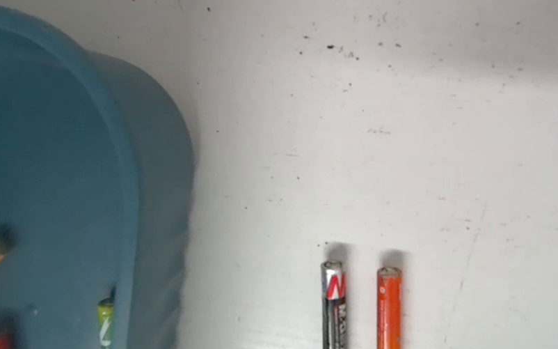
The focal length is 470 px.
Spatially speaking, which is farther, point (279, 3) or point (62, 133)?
point (62, 133)

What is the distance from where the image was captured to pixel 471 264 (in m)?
0.182

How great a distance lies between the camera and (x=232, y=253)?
205mm

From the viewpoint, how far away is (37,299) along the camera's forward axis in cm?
22.9

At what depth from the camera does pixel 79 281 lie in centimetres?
22.3

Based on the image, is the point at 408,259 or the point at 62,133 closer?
the point at 408,259

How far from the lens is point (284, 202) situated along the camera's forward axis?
0.643ft

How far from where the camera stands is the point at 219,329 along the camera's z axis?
211 millimetres

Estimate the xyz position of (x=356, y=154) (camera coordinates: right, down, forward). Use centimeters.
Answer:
(3.2, -0.8, 18.6)

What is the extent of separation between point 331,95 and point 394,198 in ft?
0.150

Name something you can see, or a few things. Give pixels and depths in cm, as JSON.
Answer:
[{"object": "orange battery", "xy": [388, 327], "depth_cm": 18.5}, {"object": "black battery", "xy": [336, 315], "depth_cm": 18.9}]

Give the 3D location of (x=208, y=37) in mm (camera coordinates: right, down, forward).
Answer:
(-27, -52, 194)

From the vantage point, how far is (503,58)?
168mm

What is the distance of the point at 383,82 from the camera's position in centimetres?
18.0

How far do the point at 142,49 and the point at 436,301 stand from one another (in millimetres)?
155

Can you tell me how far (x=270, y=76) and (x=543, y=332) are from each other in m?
0.145

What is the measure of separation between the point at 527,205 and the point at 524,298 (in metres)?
0.035
